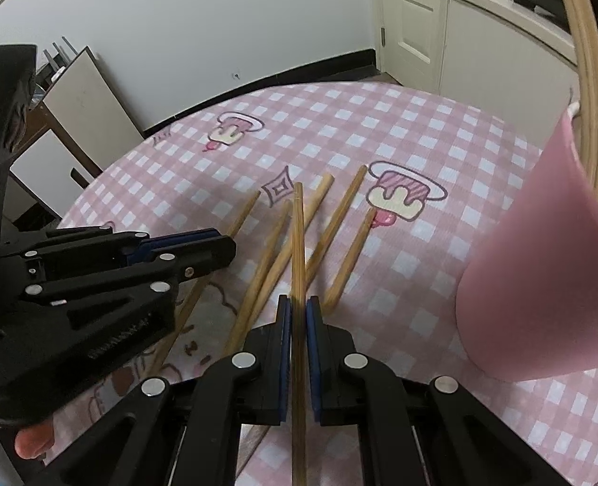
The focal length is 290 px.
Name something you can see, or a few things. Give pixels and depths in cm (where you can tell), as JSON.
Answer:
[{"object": "loose chopsticks", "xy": [330, 226], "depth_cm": 16.9}, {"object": "pink cup", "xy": [552, 268]}]

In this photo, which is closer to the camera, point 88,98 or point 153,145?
point 153,145

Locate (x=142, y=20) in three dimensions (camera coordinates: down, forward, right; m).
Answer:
(-0.980, 0.869, -0.693)

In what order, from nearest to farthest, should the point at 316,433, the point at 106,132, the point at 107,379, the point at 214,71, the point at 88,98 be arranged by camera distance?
the point at 316,433 → the point at 107,379 → the point at 88,98 → the point at 106,132 → the point at 214,71

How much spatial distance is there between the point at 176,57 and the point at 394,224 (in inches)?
56.12

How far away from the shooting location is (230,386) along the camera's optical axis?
0.069 m

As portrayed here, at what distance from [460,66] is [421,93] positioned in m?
0.231

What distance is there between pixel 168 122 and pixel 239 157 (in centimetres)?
146.7

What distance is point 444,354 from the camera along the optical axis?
12.5 centimetres

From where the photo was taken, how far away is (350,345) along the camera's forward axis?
93 mm

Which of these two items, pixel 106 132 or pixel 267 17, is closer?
pixel 106 132

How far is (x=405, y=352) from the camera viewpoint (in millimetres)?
130

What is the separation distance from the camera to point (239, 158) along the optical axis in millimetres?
215

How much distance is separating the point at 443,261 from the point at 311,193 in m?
0.092

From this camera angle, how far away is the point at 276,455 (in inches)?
4.55

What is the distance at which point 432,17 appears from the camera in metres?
0.816

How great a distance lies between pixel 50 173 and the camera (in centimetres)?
70.3

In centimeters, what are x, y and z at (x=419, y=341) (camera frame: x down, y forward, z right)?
(4.9, 13.1, 6.0)
